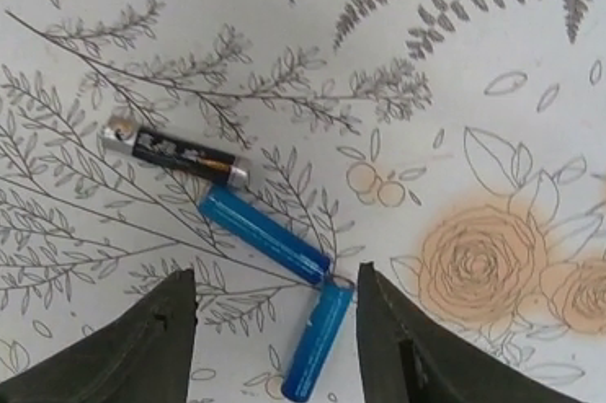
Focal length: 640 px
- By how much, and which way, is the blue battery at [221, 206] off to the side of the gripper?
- Roughly 0.016 meters left for the blue battery at [221, 206].
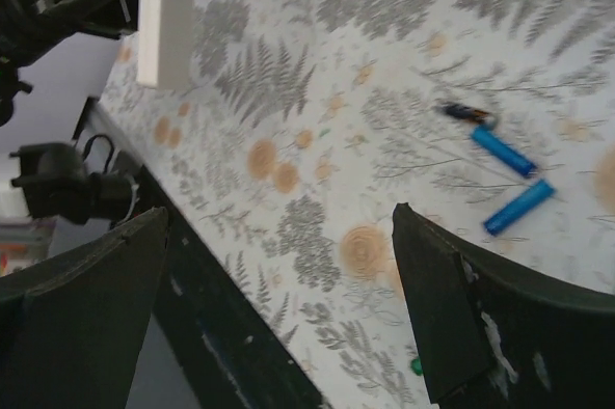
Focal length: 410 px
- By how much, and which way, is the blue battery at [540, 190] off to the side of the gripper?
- Roughly 0.144 meters right for the blue battery at [540, 190].
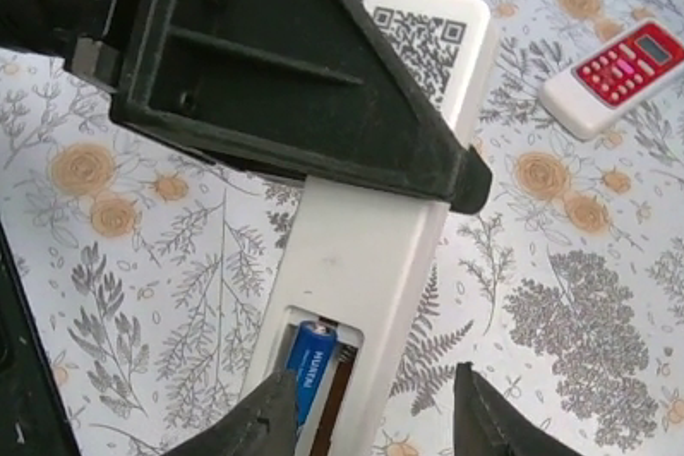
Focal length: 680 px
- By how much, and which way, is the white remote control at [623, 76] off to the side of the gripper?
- Roughly 0.178 meters right for the white remote control at [623, 76].
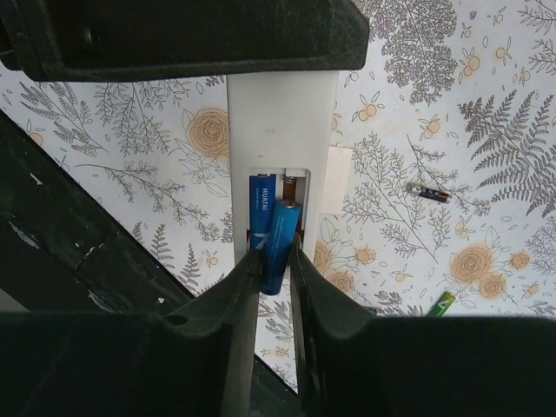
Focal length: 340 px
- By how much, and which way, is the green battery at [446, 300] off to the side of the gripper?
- Roughly 0.177 meters right for the green battery at [446, 300].
